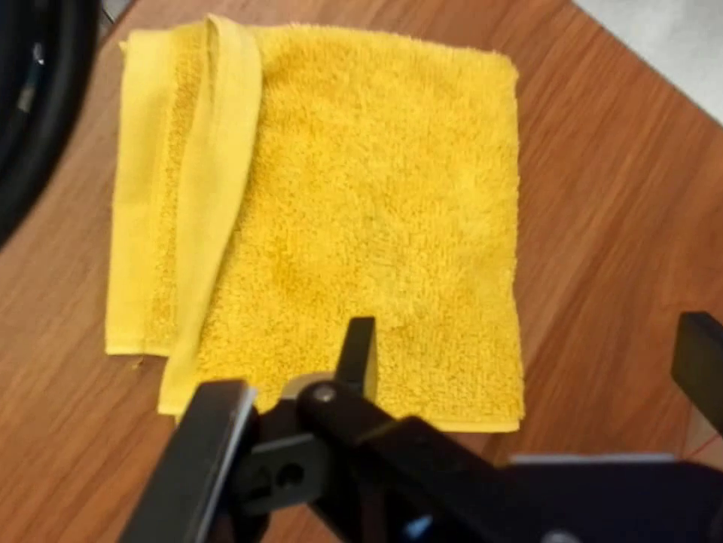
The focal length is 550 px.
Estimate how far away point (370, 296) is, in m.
0.250
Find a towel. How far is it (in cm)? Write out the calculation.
Position in the image: (379, 204)
Edge pixels: (111, 211), (517, 233)
Apparent span = √((517 - 111)² + (233 - 211)²) = 407 px
True span ≈ 17.7 cm
Distance = focal length · true span / apparent span = 550 · 17.7 / 407 = 23.9 cm
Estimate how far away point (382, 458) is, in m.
0.088
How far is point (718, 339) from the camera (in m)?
0.140
